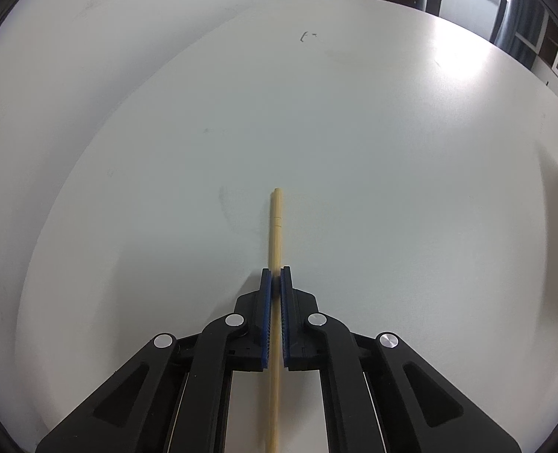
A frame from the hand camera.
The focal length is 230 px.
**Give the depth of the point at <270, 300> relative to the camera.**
10.0 cm

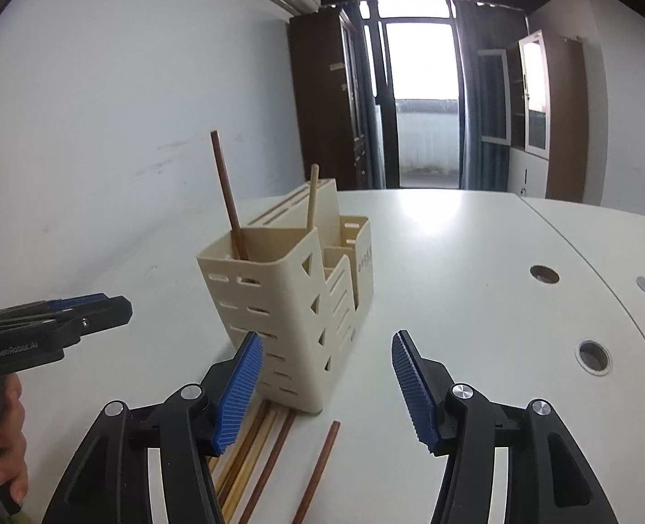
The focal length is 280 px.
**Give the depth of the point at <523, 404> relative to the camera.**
19.4 cm

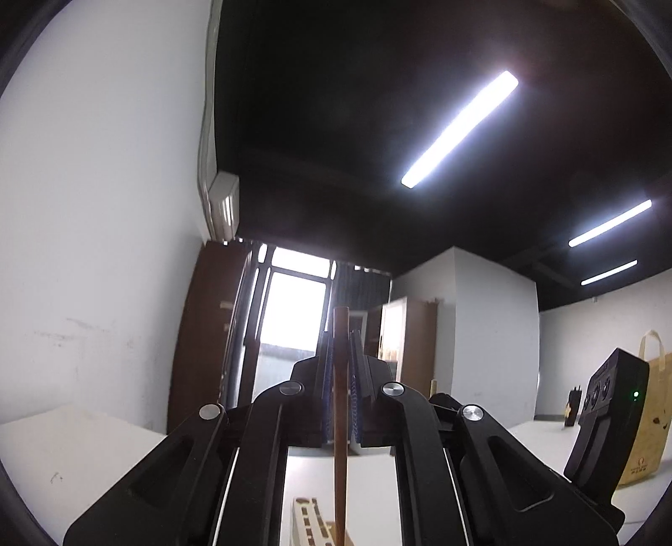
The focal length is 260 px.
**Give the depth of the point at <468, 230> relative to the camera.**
261.2 cm

